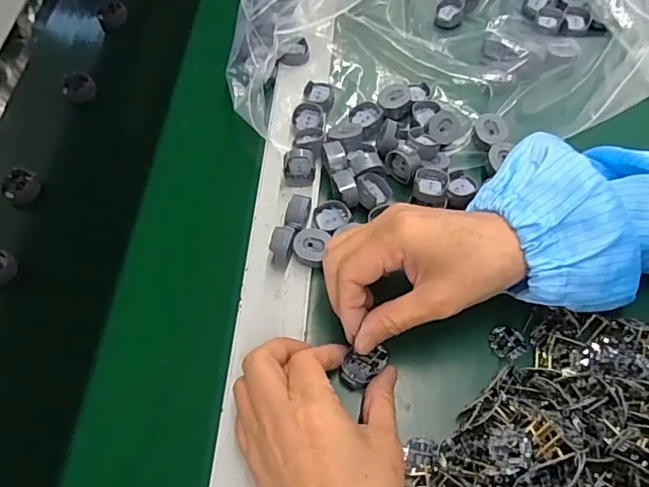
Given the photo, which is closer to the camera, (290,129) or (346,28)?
(290,129)

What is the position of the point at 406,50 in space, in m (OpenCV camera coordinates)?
(0.074, -0.174, 0.482)

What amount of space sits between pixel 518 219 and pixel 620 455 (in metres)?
0.148

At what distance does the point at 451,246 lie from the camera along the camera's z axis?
290mm

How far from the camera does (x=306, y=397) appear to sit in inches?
10.46

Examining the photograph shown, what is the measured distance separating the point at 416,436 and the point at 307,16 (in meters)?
0.397

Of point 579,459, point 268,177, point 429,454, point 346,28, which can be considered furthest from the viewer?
point 346,28

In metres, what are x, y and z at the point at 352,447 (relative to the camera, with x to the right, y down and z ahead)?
(0.014, 0.103, 0.254)

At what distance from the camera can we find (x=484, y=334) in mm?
354

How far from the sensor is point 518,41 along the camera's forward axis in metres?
0.466

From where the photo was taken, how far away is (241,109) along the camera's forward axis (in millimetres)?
455

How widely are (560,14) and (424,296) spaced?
1.191 ft

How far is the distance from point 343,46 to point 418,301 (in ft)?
0.974

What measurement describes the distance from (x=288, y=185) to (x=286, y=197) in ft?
0.035

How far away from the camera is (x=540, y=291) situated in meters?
0.295

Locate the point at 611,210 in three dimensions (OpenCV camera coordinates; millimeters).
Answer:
(158, -18, 285)

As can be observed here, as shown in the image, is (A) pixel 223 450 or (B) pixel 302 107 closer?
(A) pixel 223 450

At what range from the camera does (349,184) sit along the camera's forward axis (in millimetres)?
393

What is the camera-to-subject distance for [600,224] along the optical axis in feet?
0.940

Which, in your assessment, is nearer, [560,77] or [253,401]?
[253,401]

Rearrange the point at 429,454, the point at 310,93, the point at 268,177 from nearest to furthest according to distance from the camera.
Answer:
the point at 429,454
the point at 268,177
the point at 310,93

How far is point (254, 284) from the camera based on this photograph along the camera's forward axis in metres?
0.374

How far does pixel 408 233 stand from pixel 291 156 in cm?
14.7
